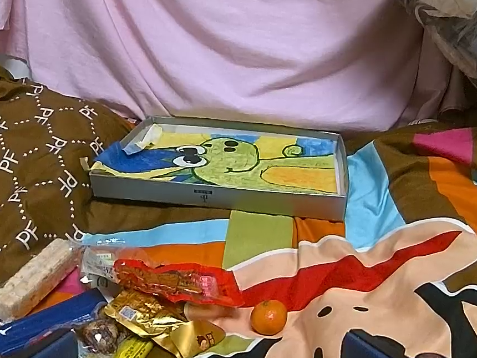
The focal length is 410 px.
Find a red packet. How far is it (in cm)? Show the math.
Location: (176, 281)
Endpoints: (115, 275), (238, 288)
Apparent span = sqrt((238 - 115)**2 + (288 - 275)**2) = 124 px
Actual span ~ 13.2 cm
Depth = focal length * actual span / apparent span = 410 * 13.2 / 124 = 43.6 cm
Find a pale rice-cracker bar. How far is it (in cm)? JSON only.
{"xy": [37, 284], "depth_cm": 41.0}
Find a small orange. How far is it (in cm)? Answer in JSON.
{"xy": [269, 316], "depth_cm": 39.1}
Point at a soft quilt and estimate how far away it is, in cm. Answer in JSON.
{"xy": [456, 292], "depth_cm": 31.2}
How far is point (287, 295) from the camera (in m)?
0.44
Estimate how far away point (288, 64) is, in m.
0.67
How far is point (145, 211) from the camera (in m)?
0.57
